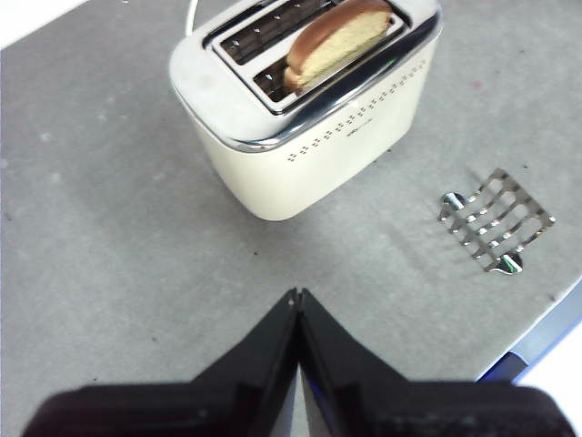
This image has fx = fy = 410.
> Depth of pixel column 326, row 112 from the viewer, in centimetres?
Roughly 35.2 centimetres from the viewpoint.
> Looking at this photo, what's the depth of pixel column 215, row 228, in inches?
I'd say 20.0 inches.
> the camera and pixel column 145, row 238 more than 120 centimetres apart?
no
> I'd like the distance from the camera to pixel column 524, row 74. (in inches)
That's 22.3 inches.
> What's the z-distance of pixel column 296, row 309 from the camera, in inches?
It's roughly 4.4 inches from the lens.
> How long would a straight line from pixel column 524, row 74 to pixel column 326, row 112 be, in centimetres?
I get 37.2 centimetres.
